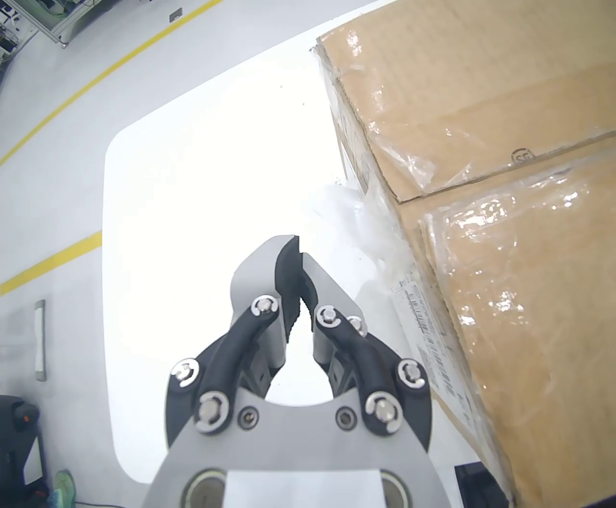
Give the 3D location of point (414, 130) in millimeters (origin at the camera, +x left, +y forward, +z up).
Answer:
(-55, 108, 61)

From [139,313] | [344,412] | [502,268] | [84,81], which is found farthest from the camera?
[84,81]

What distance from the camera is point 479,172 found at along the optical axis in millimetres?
98

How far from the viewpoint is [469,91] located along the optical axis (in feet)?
0.34

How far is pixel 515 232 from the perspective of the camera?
0.09m

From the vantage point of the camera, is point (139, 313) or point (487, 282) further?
point (139, 313)

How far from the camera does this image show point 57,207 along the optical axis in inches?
57.43

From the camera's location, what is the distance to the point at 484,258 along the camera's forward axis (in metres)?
0.09

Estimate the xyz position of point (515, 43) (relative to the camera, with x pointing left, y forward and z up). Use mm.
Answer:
(-106, 97, 105)

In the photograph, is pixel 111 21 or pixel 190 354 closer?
pixel 190 354

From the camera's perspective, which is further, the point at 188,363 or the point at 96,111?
the point at 96,111

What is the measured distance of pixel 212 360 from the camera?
2.85 inches

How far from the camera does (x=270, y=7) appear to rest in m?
1.29

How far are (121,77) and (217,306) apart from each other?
2.23 m

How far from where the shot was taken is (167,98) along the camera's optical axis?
4.451ft

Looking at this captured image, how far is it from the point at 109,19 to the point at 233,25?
1.66 m

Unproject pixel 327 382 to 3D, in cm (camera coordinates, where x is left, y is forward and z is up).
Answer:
(-3.0, 24.3, -13.4)

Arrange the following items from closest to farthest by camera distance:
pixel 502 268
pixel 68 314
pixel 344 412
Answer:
pixel 344 412 < pixel 502 268 < pixel 68 314

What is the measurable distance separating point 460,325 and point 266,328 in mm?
73

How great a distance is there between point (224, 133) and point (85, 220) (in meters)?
1.56

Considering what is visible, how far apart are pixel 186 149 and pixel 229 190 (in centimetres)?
12.4

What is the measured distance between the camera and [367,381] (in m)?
0.06

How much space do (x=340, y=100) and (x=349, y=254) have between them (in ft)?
0.54
